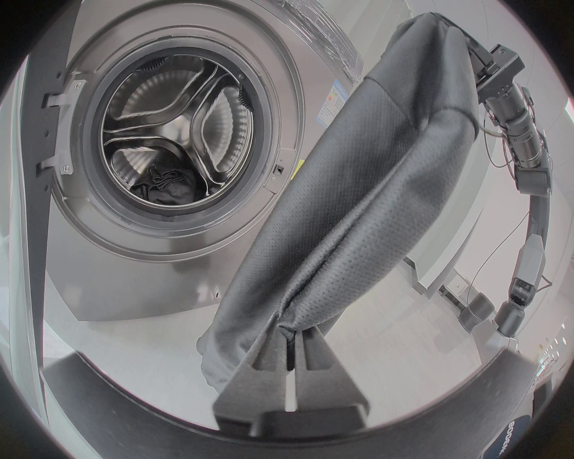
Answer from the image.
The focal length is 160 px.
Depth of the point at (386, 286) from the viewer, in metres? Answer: 1.117 metres
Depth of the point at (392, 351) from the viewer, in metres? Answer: 0.539 metres
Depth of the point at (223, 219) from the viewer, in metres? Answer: 0.308 metres
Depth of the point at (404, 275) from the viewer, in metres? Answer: 1.580 metres
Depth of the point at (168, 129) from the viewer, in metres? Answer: 0.330 metres
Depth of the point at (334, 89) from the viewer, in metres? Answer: 0.259 metres
